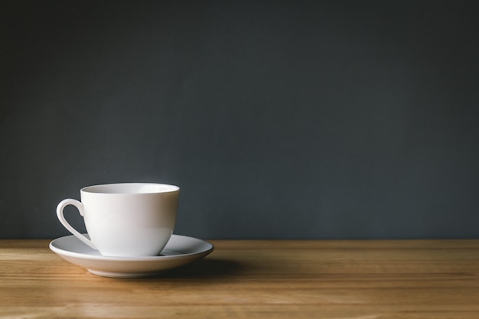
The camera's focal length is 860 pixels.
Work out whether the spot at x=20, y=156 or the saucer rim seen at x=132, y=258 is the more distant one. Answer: The spot at x=20, y=156
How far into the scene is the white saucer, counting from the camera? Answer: 28.0 inches
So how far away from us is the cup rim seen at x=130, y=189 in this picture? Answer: 32.1 inches
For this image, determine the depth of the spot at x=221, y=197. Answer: 37.2 inches
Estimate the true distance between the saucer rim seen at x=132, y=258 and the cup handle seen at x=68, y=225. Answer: 3.4 inches
